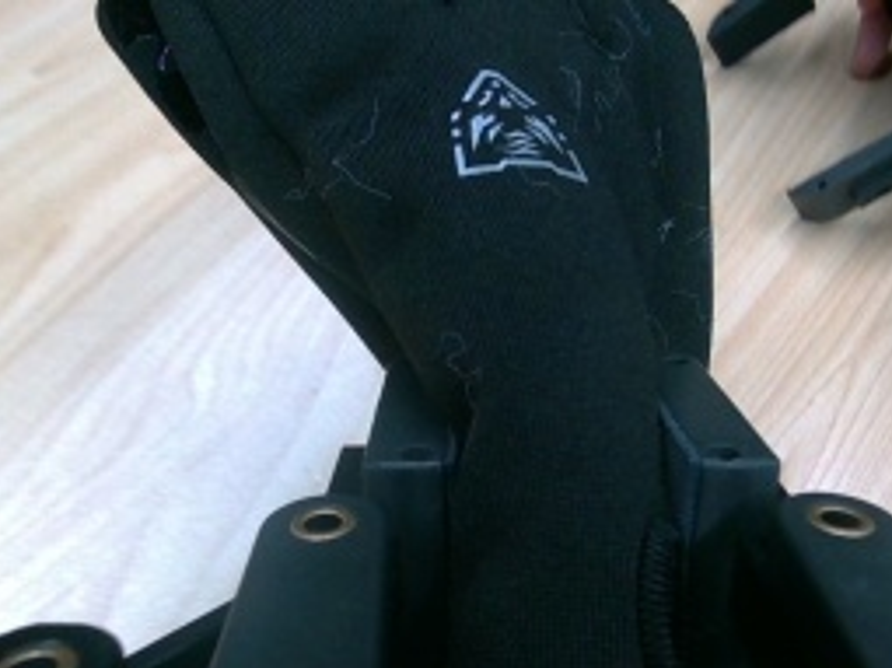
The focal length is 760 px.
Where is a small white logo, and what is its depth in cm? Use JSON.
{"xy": [515, 134], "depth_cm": 9.2}
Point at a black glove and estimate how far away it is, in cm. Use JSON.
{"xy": [533, 351], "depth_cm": 8.6}
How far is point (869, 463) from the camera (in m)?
0.24
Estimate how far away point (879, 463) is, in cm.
24.5
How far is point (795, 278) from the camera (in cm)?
27.5
